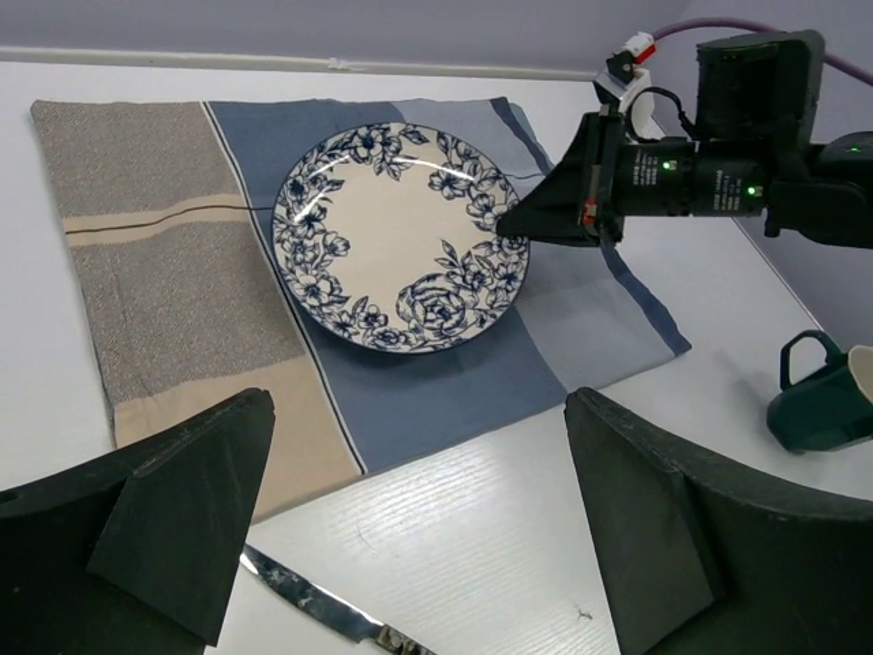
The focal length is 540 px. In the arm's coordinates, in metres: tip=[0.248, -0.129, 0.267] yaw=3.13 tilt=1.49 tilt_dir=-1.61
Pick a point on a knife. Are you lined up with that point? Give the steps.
Knife: at (307, 597)
Going straight down, the gripper lands at: (308, 567)
Gap right in the image: about 0.002 m
Gap up in the image: about -0.018 m
Image right, in the arm's axes = (cos(yaw), sin(yaw)) = (cos(3.13), sin(3.13)) = (-1.000, 0.012)
Image up, in the arm's axes = (-sin(yaw), cos(yaw)) = (-0.012, -1.000)
Move = gap right * image right + gap up * image up = 0.002 * (-1.000, 0.012) + (-0.018) * (-0.012, -1.000) = (-0.002, 0.018) m
Goal = tip + move = (0.248, -0.129) + (-0.002, 0.018) = (0.246, -0.111) m
Length of the move = sqrt((-0.002)^2 + 0.018^2) = 0.018 m
Lined up (within 0.02 m)? 0.018 < 0.02, so yes
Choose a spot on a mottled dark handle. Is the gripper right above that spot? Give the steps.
Mottled dark handle: at (392, 635)
Going straight down, the gripper lands at: (308, 567)
Gap right in the image: about 0.059 m
Gap up in the image: about -0.038 m
Image right, in the arm's axes = (cos(yaw), sin(yaw)) = (cos(3.13), sin(3.13)) = (-1.000, 0.012)
Image up, in the arm's axes = (-sin(yaw), cos(yaw)) = (-0.012, -1.000)
Move = gap right * image right + gap up * image up = 0.059 * (-1.000, 0.012) + (-0.038) * (-0.012, -1.000) = (-0.059, 0.039) m
Goal = tip + move = (0.248, -0.129) + (-0.059, 0.039) = (0.189, -0.090) m
Length of the move = sqrt((-0.059)^2 + 0.039^2) = 0.071 m
Lined up (within 0.02 m)? 0.071 >= 0.02, so no
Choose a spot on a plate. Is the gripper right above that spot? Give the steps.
Plate: at (392, 255)
Going straight down, the gripper lands at: (308, 567)
Gap right in the image: about 0.034 m
Gap up in the image: about 0.244 m
Image right, in the arm's axes = (cos(yaw), sin(yaw)) = (cos(3.13), sin(3.13)) = (-1.000, 0.012)
Image up, in the arm's axes = (-sin(yaw), cos(yaw)) = (-0.012, -1.000)
Move = gap right * image right + gap up * image up = 0.034 * (-1.000, 0.012) + 0.244 * (-0.012, -1.000) = (-0.037, -0.244) m
Goal = tip + move = (0.248, -0.129) + (-0.037, -0.244) = (0.211, -0.373) m
Length of the move = sqrt((-0.037)^2 + (-0.244)^2) = 0.247 m
Lined up (within 0.02 m)? 0.247 >= 0.02, so no
